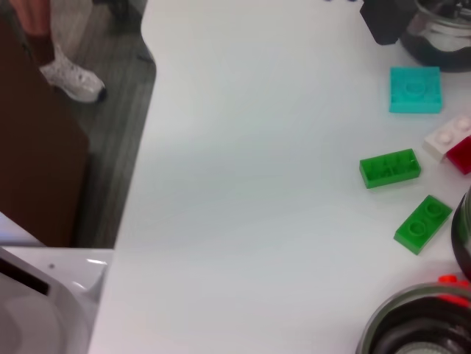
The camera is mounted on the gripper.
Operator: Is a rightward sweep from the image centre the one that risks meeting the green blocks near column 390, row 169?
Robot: yes
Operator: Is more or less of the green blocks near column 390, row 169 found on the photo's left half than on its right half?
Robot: less
